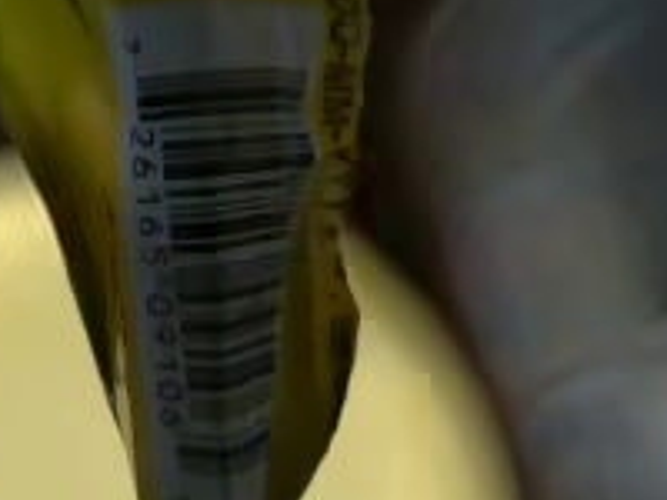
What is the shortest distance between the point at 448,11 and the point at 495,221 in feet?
0.160

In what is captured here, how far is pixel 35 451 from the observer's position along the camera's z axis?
0.818ft

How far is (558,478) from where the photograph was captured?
24.0 centimetres

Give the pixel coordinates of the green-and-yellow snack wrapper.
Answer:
(201, 201)

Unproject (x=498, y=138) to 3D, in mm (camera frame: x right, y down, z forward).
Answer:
(35, -24, 244)

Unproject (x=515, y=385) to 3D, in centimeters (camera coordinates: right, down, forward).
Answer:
(3.9, 3.0, 24.2)

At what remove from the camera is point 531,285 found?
0.242 metres

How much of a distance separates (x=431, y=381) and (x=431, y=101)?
0.063 metres

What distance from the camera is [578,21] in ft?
0.804

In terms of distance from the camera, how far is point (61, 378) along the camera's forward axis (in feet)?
0.821

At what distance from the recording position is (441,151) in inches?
9.72

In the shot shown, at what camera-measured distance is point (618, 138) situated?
0.240 metres

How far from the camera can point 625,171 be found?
0.783ft

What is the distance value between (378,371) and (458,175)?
1.87 inches
